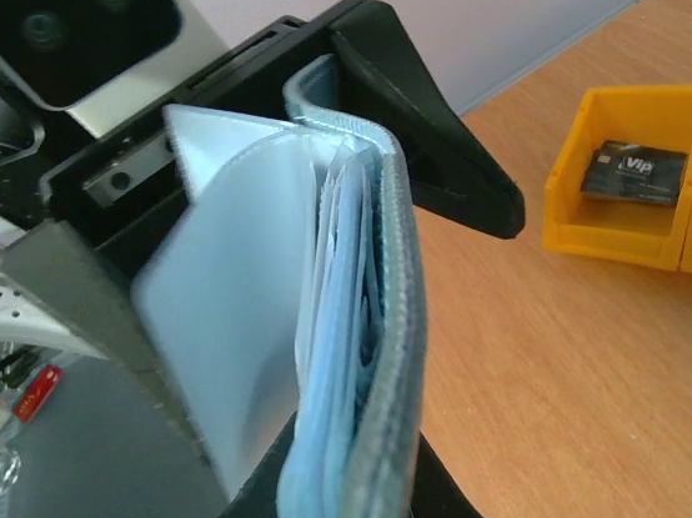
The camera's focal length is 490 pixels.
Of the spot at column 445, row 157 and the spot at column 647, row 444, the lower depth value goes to the spot at column 445, row 157.
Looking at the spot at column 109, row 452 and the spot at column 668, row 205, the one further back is the spot at column 109, row 452.
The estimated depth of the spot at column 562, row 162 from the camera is 48.5 centimeters.
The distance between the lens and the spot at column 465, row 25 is 68.6 centimeters.
